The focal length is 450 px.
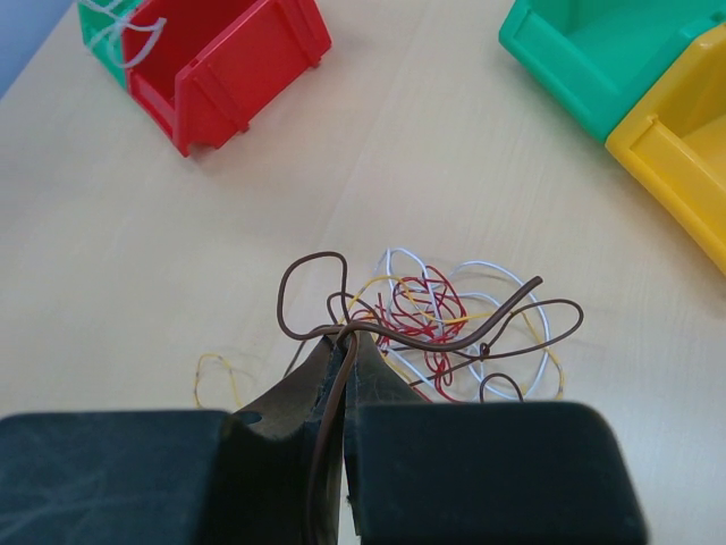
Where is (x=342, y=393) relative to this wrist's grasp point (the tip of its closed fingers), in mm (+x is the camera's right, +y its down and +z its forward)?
(1, 4, -62)

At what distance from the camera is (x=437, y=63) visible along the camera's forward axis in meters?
0.371

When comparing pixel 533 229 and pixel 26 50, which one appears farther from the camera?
pixel 26 50

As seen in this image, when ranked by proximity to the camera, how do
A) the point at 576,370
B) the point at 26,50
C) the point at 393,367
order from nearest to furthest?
the point at 576,370 → the point at 393,367 → the point at 26,50

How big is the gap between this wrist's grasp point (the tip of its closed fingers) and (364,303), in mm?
155

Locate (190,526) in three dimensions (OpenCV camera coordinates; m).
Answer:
(-0.011, 0.016, 0.029)

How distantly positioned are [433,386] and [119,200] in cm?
33.6

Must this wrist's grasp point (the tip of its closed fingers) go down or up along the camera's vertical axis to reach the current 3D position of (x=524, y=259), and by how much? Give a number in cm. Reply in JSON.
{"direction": "up", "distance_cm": 3.0}

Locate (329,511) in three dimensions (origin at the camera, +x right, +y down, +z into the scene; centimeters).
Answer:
(-0.6, 3.7, 6.9)

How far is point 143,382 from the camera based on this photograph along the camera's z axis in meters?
0.330

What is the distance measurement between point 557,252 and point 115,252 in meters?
0.358

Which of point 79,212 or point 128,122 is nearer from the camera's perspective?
point 79,212

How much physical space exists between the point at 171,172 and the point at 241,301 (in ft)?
0.532

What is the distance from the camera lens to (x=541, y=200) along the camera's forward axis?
0.298m

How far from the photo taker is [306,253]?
334mm

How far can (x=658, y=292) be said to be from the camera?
256 mm

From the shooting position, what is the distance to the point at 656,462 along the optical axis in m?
0.225

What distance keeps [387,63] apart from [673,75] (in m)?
0.224

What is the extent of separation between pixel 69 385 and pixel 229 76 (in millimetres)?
276

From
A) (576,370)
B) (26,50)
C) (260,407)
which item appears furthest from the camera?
(26,50)

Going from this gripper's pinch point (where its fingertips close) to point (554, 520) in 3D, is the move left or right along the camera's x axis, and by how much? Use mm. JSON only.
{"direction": "right", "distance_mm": 18}

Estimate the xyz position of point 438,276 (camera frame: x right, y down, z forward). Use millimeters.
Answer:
(48, 0, 298)

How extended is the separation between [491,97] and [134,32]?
31.4cm

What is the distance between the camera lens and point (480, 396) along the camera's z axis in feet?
0.854

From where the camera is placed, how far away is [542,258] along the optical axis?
28.2cm

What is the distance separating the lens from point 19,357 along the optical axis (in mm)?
375

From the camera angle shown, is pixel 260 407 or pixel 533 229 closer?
pixel 260 407
